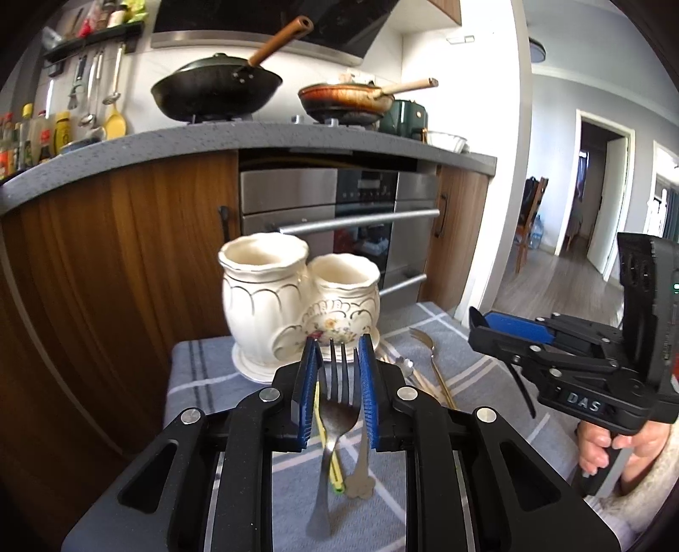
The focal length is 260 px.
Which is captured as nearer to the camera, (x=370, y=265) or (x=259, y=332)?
(x=259, y=332)

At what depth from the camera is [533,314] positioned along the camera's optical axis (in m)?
1.344

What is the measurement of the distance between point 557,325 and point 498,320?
0.054m

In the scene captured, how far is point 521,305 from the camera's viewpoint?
4.709 ft

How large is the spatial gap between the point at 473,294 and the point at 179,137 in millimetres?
1292

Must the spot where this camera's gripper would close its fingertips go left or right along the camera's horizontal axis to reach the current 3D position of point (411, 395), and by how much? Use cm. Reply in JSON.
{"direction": "right", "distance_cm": 2.4}

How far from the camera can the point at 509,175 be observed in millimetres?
865

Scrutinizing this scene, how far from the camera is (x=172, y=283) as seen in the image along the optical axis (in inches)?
15.08

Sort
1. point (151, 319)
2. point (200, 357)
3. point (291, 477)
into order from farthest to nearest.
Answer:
point (151, 319), point (200, 357), point (291, 477)

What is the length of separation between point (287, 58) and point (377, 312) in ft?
3.507

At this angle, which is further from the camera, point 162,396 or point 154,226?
point 162,396

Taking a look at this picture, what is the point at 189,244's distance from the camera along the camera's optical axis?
378mm

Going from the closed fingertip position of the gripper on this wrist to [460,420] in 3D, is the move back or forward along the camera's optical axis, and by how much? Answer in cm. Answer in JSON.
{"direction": "back", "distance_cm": 6.1}

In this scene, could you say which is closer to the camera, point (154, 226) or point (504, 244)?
point (154, 226)

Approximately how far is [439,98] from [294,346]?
1.314 meters

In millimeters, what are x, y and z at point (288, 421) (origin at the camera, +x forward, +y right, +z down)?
(71, -16, 44)

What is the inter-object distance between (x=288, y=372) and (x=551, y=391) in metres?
0.127

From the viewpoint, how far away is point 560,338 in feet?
0.470

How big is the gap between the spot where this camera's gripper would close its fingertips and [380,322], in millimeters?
278

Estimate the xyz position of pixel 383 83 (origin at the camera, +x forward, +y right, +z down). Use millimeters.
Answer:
(1055, 226, -1012)

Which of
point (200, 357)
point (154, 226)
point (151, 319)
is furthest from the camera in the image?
point (151, 319)

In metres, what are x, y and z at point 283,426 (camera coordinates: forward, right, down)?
(0.069, -0.017, 0.044)

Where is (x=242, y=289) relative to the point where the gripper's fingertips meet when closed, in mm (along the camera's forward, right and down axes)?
(84, -83, -27)

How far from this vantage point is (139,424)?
40.8 cm

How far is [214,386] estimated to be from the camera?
10.33 inches

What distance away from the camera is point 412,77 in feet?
3.415

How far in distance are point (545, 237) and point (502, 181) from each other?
106.53 inches
